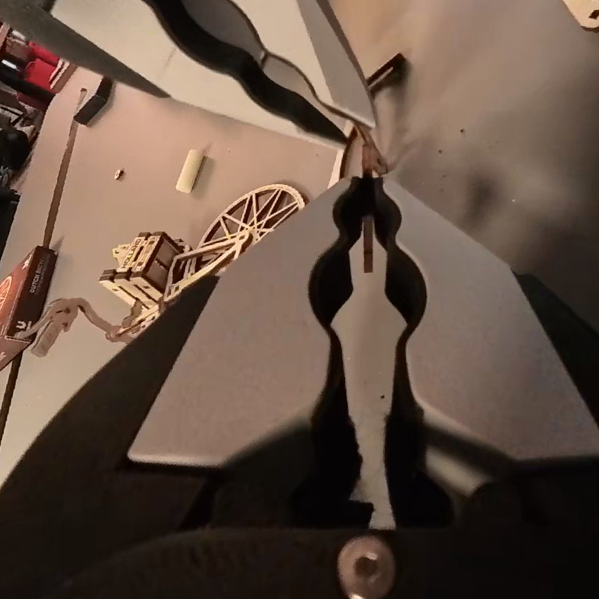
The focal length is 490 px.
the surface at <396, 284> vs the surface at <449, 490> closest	The surface at <449, 490>
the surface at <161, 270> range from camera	0.250 meters
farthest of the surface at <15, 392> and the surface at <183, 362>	The surface at <15, 392>
